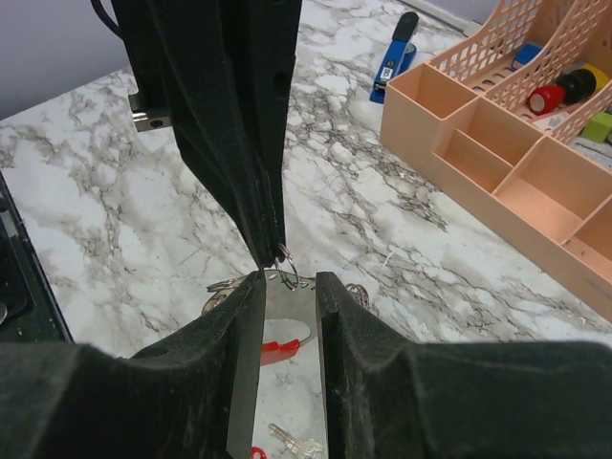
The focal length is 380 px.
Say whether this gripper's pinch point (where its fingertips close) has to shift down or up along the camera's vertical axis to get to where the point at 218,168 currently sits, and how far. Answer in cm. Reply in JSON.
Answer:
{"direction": "up", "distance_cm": 4.7}

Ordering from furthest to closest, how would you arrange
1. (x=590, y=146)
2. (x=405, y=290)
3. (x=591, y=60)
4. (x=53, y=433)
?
(x=591, y=60), (x=590, y=146), (x=405, y=290), (x=53, y=433)

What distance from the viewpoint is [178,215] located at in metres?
0.44

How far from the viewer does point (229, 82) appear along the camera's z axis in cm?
13.8

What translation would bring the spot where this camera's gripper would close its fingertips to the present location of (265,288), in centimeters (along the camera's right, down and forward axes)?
(-0.9, 0.3, -1.0)

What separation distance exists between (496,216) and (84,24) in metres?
0.65

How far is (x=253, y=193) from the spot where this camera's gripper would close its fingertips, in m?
0.04

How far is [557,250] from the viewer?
355 millimetres

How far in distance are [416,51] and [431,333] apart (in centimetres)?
46.2

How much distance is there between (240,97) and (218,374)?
0.371ft

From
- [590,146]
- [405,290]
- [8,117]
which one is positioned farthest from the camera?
[8,117]

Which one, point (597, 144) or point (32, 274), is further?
point (597, 144)

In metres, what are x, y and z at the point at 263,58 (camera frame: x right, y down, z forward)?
(-0.016, -0.063, 0.137)

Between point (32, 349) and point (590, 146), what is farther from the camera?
point (590, 146)

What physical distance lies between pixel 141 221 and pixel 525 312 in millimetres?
425

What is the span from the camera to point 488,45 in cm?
50.5

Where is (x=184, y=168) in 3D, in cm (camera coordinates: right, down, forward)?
(-15.9, -8.1, 48.4)

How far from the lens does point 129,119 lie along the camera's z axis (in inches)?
21.38

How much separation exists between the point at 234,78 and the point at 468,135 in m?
0.37

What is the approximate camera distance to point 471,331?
0.35 m

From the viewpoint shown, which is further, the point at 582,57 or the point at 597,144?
the point at 582,57

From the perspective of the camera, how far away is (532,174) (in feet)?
1.32

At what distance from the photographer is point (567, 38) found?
452 mm

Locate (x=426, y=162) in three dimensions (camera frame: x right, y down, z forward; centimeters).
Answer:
(13.9, -8.1, 44.0)

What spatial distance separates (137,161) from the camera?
1.628 ft

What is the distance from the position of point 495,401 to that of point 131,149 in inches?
21.86

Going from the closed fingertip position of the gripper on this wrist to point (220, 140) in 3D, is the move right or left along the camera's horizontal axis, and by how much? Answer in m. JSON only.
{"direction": "left", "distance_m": 0.027}
